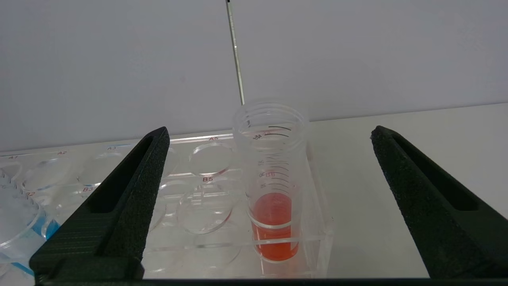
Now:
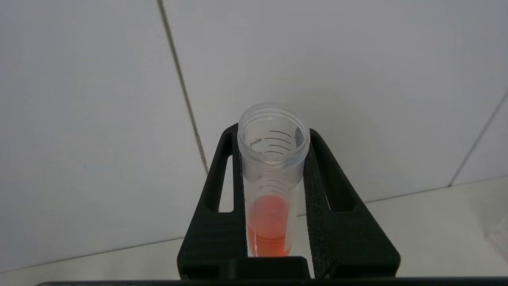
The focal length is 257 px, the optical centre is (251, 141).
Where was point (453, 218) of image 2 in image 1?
out of view
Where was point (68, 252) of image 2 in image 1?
[43, 135]
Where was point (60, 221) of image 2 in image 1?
[22, 76]
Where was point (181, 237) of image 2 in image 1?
[186, 131]
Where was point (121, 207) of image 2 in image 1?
[101, 59]
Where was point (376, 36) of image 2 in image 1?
out of view
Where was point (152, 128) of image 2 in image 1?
out of view
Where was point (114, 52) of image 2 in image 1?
out of view
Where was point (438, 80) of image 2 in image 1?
out of view
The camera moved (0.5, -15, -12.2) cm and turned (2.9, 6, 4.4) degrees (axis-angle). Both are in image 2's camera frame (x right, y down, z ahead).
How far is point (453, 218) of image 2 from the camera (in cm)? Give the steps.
Match in image 1: out of view, so can't triangulate
Depth: about 41.2 cm
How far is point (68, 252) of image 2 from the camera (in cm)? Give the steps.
Match in image 1: (43, 135)
Lens distortion: small
With the camera's turn undone = (43, 135) rotated by (-2.9, -6, -4.4) degrees = (-6, 167)
Parallax in y = 167 - 252 = -85 px
Pixels from centre = 167 - 141 = 26 px
Depth = (focal length * move down - pixels from centre * move ahead) / parallax = (257 * (-15) - 26 * (-12.2)) / (-85) = (-3855 - (-317.2)) / (-85) = -3537.8 / (-85) = 41.6 cm
